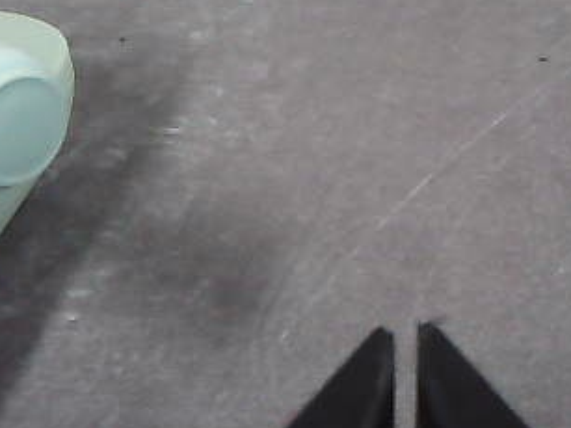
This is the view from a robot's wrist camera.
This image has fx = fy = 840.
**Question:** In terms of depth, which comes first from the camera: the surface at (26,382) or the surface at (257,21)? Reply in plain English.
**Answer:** The surface at (26,382) is in front.

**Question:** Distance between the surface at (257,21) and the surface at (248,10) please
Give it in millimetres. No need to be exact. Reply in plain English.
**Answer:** About 15 mm, straight-line.

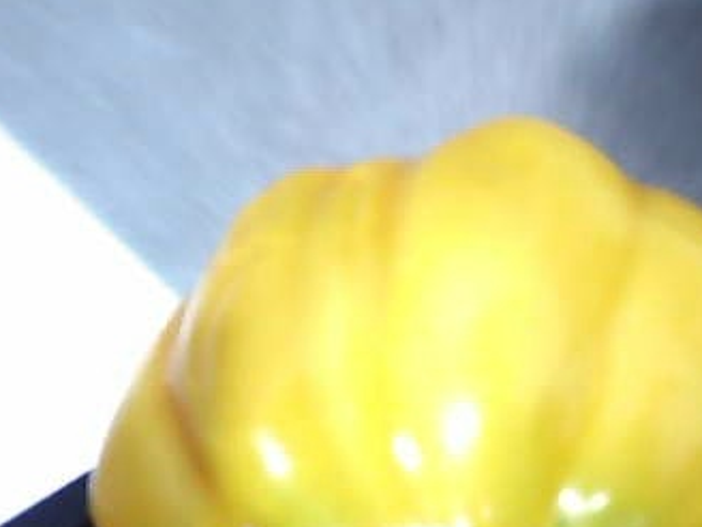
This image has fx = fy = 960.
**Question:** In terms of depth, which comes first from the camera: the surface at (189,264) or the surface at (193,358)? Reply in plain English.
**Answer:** The surface at (193,358) is in front.

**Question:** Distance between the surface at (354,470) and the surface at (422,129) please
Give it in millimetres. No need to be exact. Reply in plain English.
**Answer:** About 127 mm, straight-line.

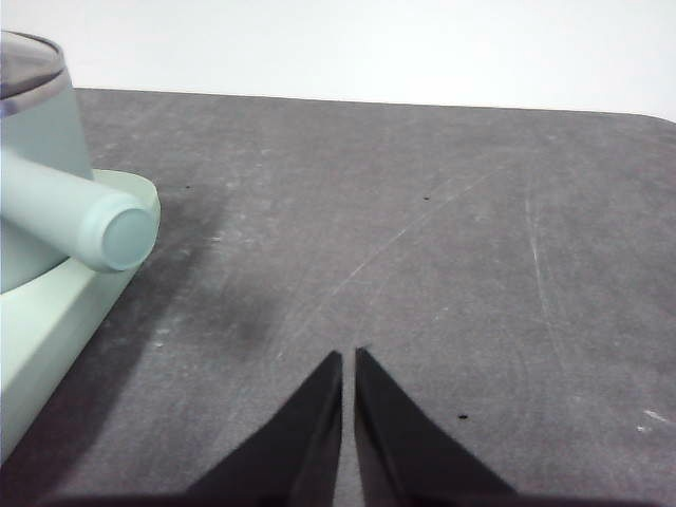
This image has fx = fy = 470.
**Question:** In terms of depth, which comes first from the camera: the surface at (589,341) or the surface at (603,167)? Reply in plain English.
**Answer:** The surface at (589,341) is in front.

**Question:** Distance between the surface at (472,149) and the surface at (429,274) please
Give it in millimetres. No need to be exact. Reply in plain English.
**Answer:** About 256 mm, straight-line.

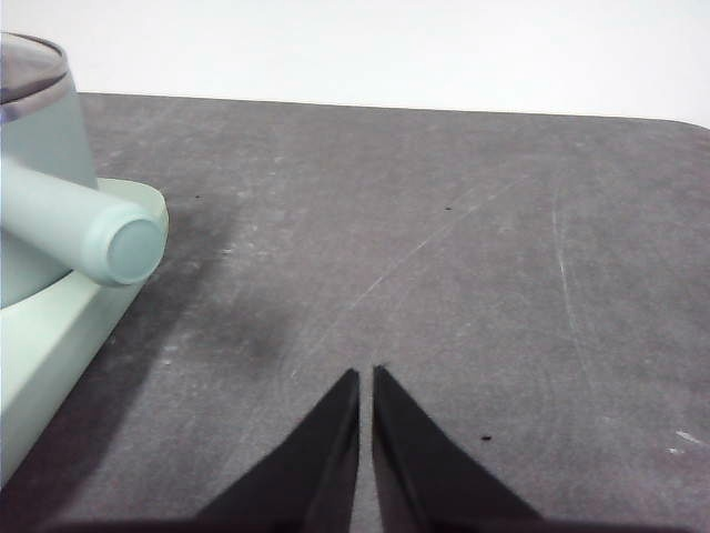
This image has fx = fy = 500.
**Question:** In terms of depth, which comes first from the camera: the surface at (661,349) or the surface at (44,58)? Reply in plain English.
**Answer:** The surface at (44,58) is in front.

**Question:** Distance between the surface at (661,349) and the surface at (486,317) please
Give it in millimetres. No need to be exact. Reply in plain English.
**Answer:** About 104 mm, straight-line.

